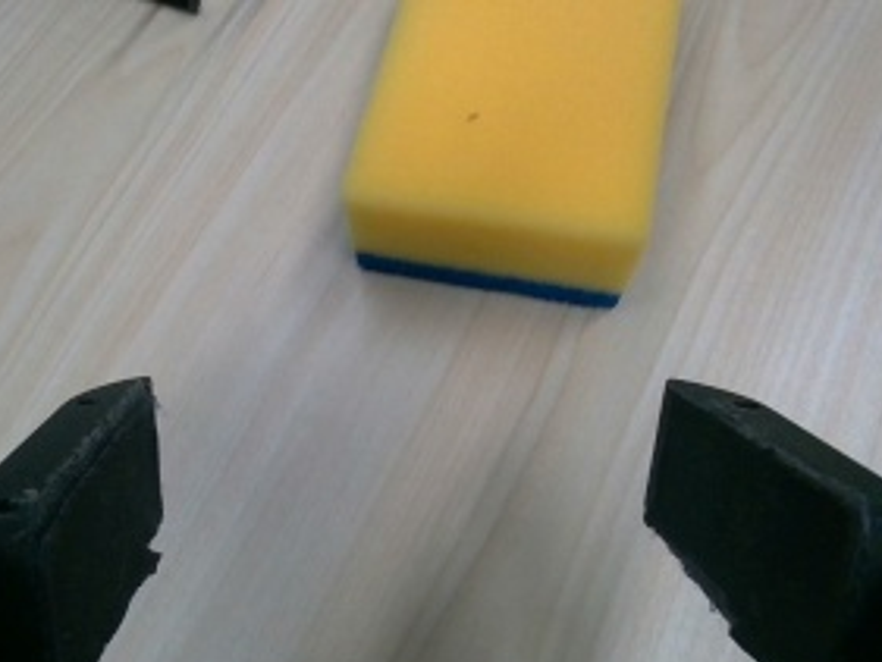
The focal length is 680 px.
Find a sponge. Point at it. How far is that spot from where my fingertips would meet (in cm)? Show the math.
Where the fingertips would meet: at (403, 422), depth ≈ 11.4 cm
Sponge: at (519, 133), depth ≈ 15.6 cm
Forward = object depth − fingertip depth = 15.6 − 11.4 = 4.2 cm
Right of the fingertips ≈ 3.0 cm
Down from the fingertips ≈ -6.4 cm
Total distance = √(forward² + right² + down²) = √(4.2² + 3.0² + (-6.4)²) = 8.2 cm
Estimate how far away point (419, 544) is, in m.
0.161
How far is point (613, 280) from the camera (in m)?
0.159
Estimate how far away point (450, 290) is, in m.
0.183
